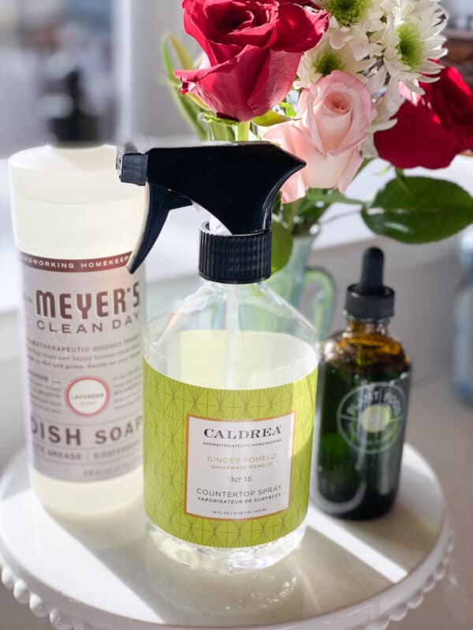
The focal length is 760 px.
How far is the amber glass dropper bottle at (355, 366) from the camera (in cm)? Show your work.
Endpoints: (372, 246), (356, 521)
Real size ≈ 18.7 cm
Size in the image = √((372 − 356)² + (521 − 246)²) = 275 px
Distance = focal length × real size ÷ size in the image = 760 × 18.7 ÷ 275 = 51.7 cm
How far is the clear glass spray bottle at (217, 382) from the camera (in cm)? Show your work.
Endpoints: (209, 144), (242, 570)
Real size ≈ 25.6 cm
Size in the image = √((242 − 209)² + (570 − 144)²) = 427 px
Distance = focal length × real size ÷ size in the image = 760 × 25.6 ÷ 427 = 45.6 cm
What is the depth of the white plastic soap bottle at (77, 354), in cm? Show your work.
Endpoints: (77, 147), (77, 516)
Real size ≈ 23.5 cm
Size in the image = 516 − 147 = 369 px
Distance = focal length × real size ÷ size in the image = 760 × 23.5 ÷ 369 = 48.4 cm
